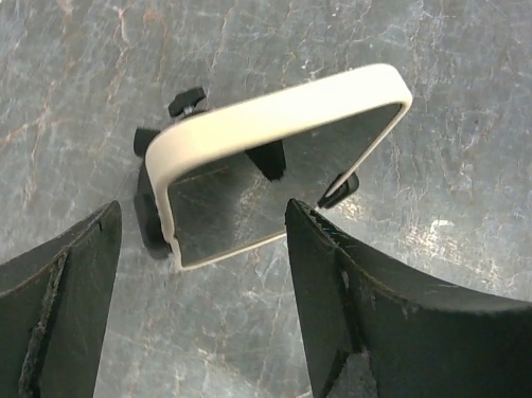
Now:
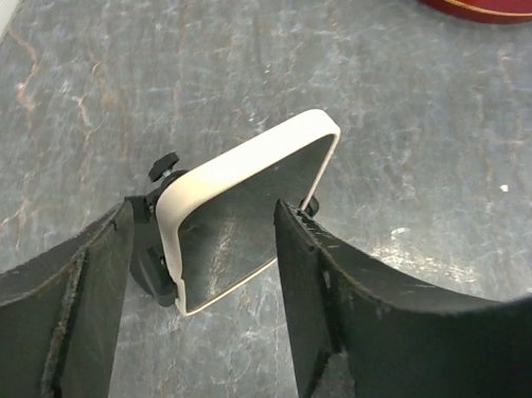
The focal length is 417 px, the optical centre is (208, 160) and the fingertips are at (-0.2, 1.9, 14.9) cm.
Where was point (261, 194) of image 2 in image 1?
[297, 151]
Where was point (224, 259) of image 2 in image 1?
[241, 213]
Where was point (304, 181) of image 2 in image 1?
[348, 147]
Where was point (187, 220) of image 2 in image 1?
[186, 175]
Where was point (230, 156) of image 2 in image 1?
[254, 109]
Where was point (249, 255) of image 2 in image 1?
[269, 214]
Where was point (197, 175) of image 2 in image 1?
[201, 127]
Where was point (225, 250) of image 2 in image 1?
[245, 204]
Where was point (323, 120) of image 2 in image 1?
[393, 80]
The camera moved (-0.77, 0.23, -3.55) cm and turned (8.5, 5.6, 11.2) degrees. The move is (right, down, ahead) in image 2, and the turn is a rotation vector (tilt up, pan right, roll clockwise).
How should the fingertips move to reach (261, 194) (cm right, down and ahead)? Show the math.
Same point in image 1: (297, 151)
Lens distortion: small
With the camera's turn undone = (297, 151) rotated by (-8.5, -5.6, -11.2) degrees = (258, 199)
Parallax in y = 199 - 194 = 5 px, too small to triangulate
Estimated depth ≈ 15.7 cm
Right of the camera = (x - centre x) × depth / focal length = (261 - 208) × 15.7 / 417 = 2.0 cm
Down from the camera = (y - centre y) × depth / focal length = (194 - 160) × 15.7 / 417 = 1.3 cm
From the fingertips = (right, down, depth) - fingertips = (2.0, 1.3, 15.7) - (-0.2, 1.9, 14.9) = (2.2, -0.6, 0.8) cm
If I closed now, would that point be between the fingertips? maybe
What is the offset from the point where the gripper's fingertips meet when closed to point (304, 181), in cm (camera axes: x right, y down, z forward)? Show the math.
Same point in image 1: (348, 147)
Lens distortion: small
With the camera's turn undone = (348, 147) rotated by (-8.5, -5.6, -11.2) degrees = (305, 186)
Parallax in y = 186 - 181 = 5 px, too small to triangulate
Estimated depth ≈ 17.6 cm
Right of the camera = (x - centre x) × depth / focal length = (304 - 208) × 17.6 / 417 = 4.1 cm
Down from the camera = (y - centre y) × depth / focal length = (181 - 160) × 17.6 / 417 = 0.9 cm
From the fingertips = (right, down, depth) - fingertips = (4.1, 0.9, 17.6) - (-0.2, 1.9, 14.9) = (4.3, -1.0, 2.7) cm
If I closed now, would that point be between the fingertips? no
